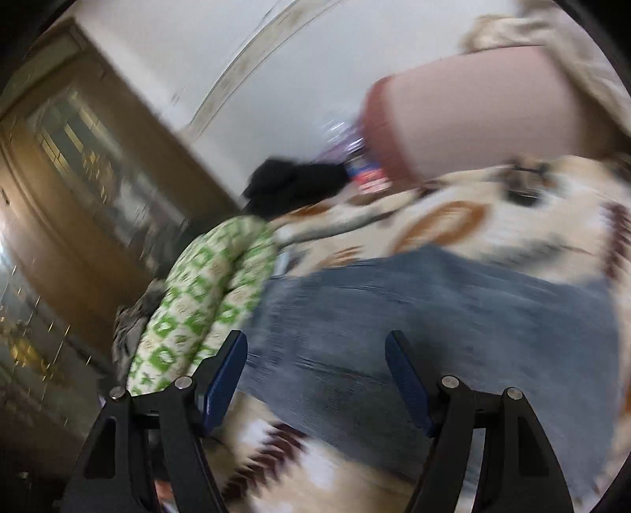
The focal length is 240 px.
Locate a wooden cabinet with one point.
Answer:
(79, 158)

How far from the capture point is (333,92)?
62.2cm

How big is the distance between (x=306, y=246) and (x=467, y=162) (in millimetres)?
372

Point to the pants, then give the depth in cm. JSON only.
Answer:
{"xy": [434, 312], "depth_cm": 23.6}

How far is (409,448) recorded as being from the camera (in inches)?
5.65

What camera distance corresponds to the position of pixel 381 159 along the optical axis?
483 millimetres

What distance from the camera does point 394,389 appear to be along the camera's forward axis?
19.2 centimetres

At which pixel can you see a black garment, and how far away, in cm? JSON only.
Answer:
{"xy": [292, 182], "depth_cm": 58.8}

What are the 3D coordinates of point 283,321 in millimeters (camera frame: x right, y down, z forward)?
(-43, 68, 324)

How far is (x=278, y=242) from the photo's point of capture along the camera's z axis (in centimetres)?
54.5

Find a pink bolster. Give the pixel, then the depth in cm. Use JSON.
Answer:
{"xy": [469, 107], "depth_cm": 29.0}

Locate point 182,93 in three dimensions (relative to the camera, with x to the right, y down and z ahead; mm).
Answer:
(-635, -853, 794)

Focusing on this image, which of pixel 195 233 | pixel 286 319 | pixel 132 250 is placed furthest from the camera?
pixel 195 233

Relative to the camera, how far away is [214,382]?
7.6cm

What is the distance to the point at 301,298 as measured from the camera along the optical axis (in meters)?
0.32

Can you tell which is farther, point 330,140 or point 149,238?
point 149,238

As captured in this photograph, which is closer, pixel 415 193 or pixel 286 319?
pixel 286 319

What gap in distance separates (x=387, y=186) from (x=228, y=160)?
3.041 feet

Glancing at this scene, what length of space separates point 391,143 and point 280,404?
0.50 meters

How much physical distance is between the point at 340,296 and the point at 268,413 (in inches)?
7.23

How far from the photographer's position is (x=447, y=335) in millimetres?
208
